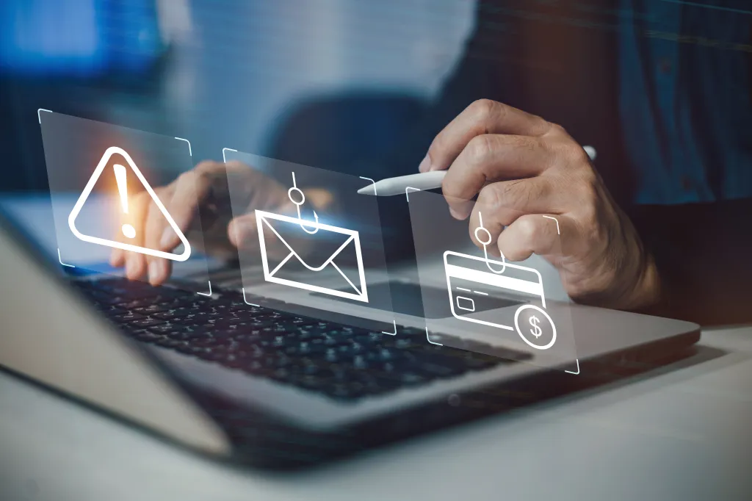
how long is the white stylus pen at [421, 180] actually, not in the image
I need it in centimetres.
Maybe 14.9 centimetres.
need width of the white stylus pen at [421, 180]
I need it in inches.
Something like 0.4 inches.
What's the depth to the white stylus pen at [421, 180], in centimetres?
51.2 centimetres, roughly.
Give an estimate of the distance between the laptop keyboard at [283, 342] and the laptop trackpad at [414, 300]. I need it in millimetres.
I get 84 millimetres.
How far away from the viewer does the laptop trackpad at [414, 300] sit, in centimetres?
Roughly 47.8 centimetres from the viewpoint.
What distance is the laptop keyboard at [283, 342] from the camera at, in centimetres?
It's about 44.0 centimetres away.
